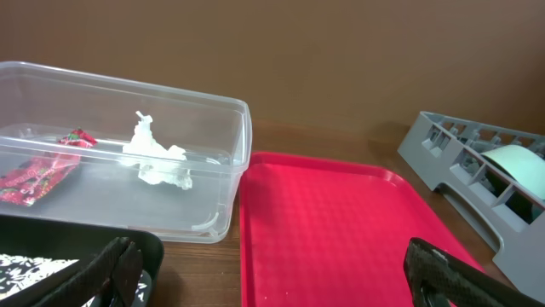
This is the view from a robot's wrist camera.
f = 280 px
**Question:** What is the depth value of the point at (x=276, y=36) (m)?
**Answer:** Approximately 0.531 m

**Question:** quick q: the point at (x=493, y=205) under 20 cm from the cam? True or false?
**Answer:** False

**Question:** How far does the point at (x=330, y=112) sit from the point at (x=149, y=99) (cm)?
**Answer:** Approximately 39.1 cm

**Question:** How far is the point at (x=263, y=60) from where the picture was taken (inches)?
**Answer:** Approximately 21.7 in

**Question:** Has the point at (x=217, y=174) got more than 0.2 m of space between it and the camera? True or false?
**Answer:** True

